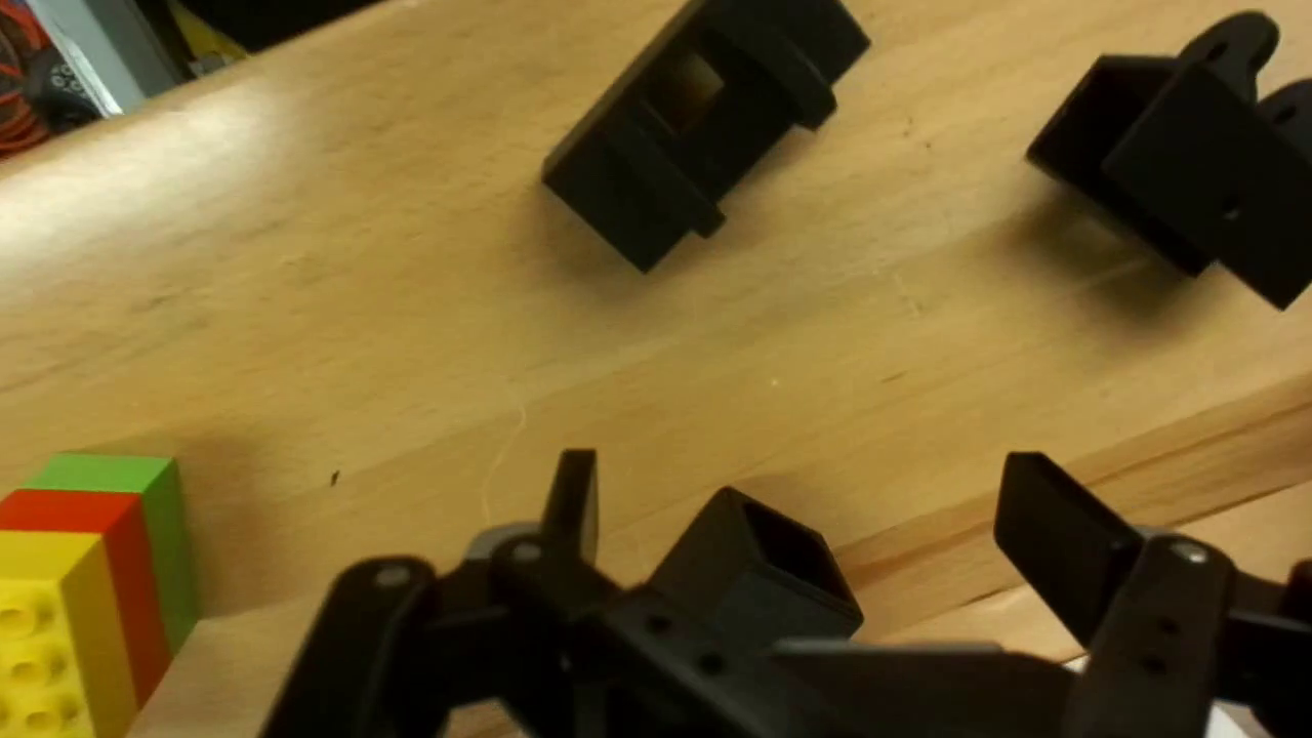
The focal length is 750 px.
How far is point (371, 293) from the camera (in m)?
0.212
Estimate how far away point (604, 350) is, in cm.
22.7
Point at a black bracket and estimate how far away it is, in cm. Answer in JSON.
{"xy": [1210, 185], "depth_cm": 18.8}
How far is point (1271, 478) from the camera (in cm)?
27.4
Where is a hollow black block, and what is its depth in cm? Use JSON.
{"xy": [753, 574], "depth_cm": 21.0}
